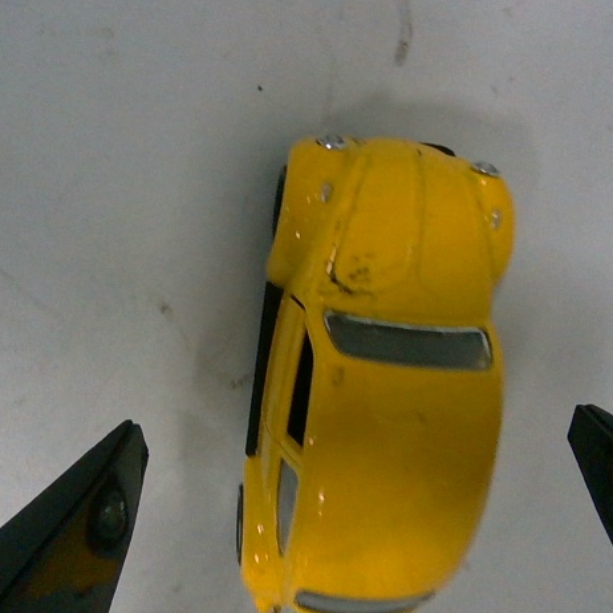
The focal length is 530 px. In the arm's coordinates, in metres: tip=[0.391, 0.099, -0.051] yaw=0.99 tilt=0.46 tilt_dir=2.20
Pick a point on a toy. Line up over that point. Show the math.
Toy: pixel (373, 429)
Where the gripper would land: (333, 424)
Error right in the image ≈ 0.001 m
Error up in the image ≈ 0.006 m
Image right, in the arm's axes = (cos(yaw), sin(yaw)) = (cos(0.99), sin(0.99)) = (0.549, 0.836)
Image up, in the arm's axes = (-sin(yaw), cos(yaw)) = (-0.836, 0.549)
Move = error right * image right + error up * image up = 0.001 * (0.549, 0.836) + 0.006 * (-0.836, 0.549) = (-0.004, 0.004) m
Goal = tip + move = (0.391, 0.099) + (-0.004, 0.004) = (0.387, 0.103) m
Length of the move = sqrt((-0.004)^2 + 0.004^2) = 0.006 m
Lined up already (within 0.02 m)? 0.006 < 0.02, so yes
